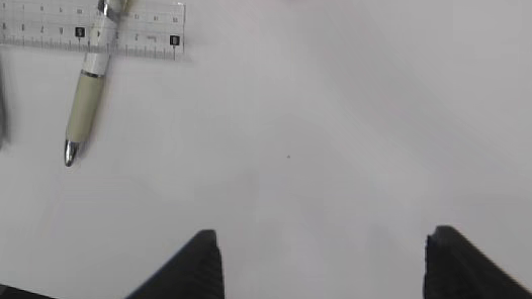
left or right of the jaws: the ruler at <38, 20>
Left

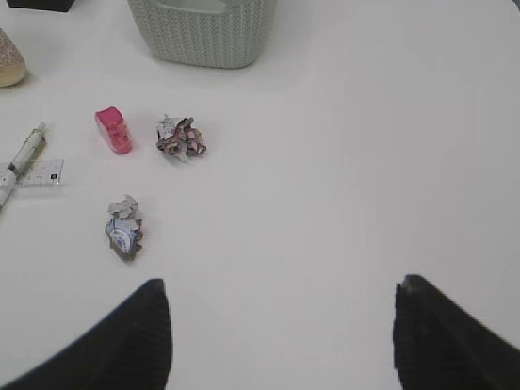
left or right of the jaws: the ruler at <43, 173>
Left

